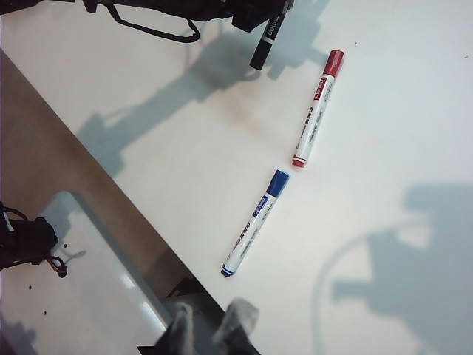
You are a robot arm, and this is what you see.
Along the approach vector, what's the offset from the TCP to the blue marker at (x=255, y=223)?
254 mm
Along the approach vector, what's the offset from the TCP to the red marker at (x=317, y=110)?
318 mm
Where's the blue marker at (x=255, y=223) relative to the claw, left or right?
right
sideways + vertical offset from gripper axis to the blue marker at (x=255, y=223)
21 mm right, then 178 mm down
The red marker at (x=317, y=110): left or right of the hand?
right
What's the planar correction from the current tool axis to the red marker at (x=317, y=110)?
93 mm right, then 59 mm down
